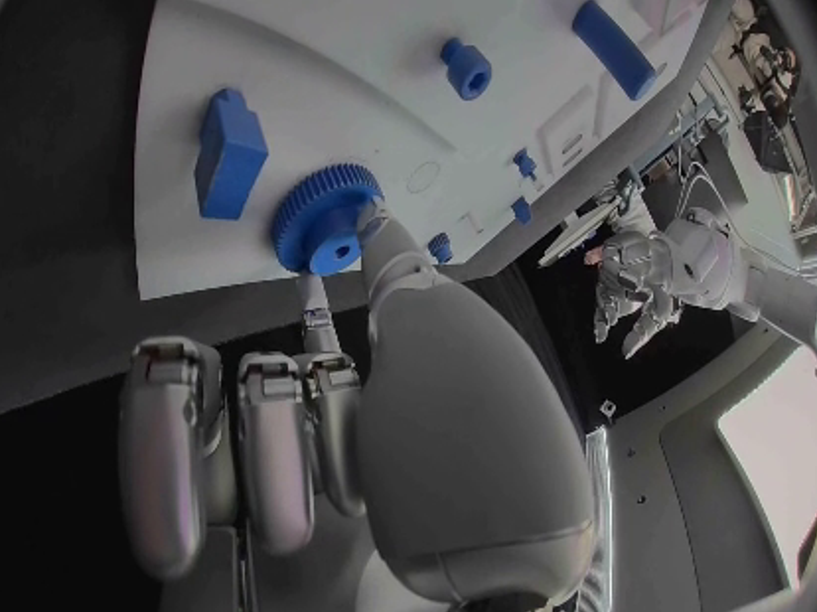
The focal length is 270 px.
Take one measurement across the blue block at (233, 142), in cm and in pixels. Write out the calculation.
Physical size ~ 3.1 cm
Opposite edges: (223, 220), (240, 91)
Size in the image = sqrt((240 - 223)**2 + (220 - 91)**2) = 130 px
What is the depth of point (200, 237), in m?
0.10
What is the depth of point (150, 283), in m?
0.10
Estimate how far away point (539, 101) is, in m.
0.13
